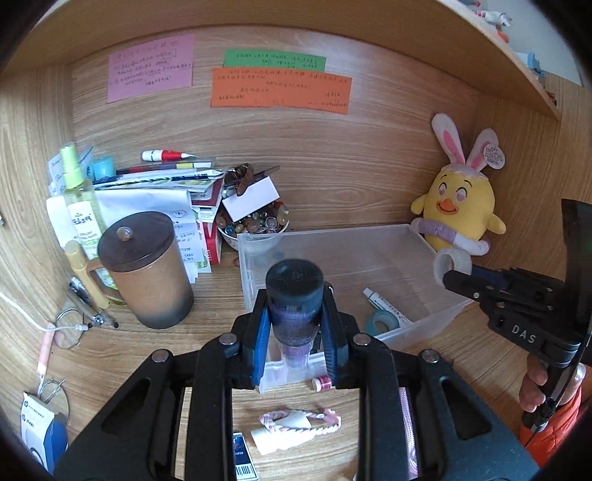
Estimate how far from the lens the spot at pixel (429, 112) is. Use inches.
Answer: approximately 12.7 inches
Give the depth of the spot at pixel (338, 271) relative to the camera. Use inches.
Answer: approximately 12.9 inches
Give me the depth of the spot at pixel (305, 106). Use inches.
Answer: approximately 11.6 inches
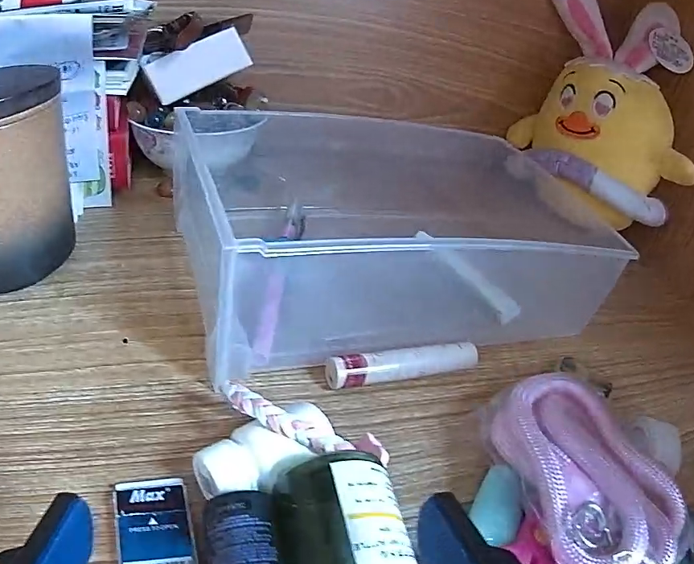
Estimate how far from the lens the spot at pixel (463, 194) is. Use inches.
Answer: approximately 15.8 inches
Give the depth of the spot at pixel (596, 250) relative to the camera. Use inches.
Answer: approximately 10.0 inches
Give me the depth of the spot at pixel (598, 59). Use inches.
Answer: approximately 16.3 inches
